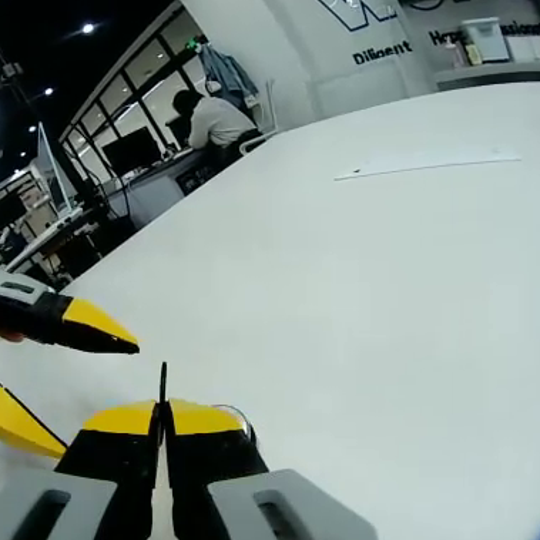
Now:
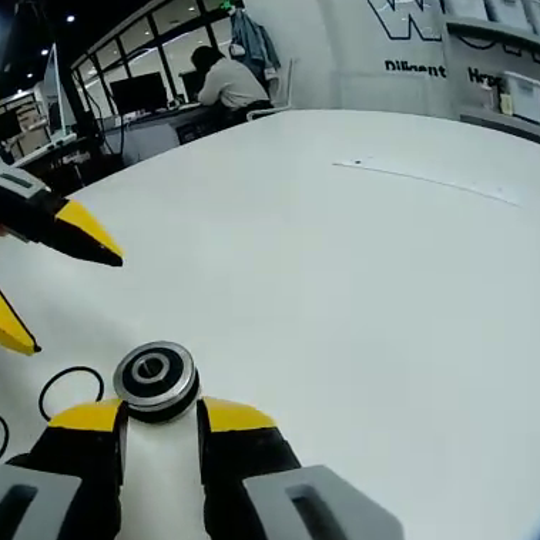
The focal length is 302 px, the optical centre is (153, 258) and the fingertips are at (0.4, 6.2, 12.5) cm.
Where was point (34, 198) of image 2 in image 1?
[38, 303]
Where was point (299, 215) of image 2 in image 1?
[312, 244]
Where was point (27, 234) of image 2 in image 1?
[41, 338]
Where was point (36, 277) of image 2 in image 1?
[64, 367]
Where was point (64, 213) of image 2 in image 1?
[71, 312]
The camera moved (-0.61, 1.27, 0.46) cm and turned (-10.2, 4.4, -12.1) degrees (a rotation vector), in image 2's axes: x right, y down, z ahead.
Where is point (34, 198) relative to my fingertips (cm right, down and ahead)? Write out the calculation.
In image 1: (38, 303)
Lens distortion: too large to triangulate
Estimated depth ≈ 17.6 cm
Right of the camera ≈ -7.4 cm
Down from the camera ≈ -3.8 cm
From the fingertips = (right, down, depth) - fingertips = (-7.4, -3.8, 17.6) - (0.4, 6.2, 12.5) = (-7.8, -10.0, 5.1) cm
Would the fingertips close on that exact spot? no
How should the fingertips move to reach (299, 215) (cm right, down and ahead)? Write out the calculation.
In image 1: (312, 244)
Lens distortion: too large to triangulate
Estimated depth ≈ 26.7 cm
Right of the camera ≈ 14.2 cm
Down from the camera ≈ -4.2 cm
From the fingertips = (right, down, depth) - fingertips = (14.2, -4.2, 26.7) - (0.4, 6.2, 12.5) = (13.8, -10.4, 14.2) cm
Would the fingertips close on that exact spot? no
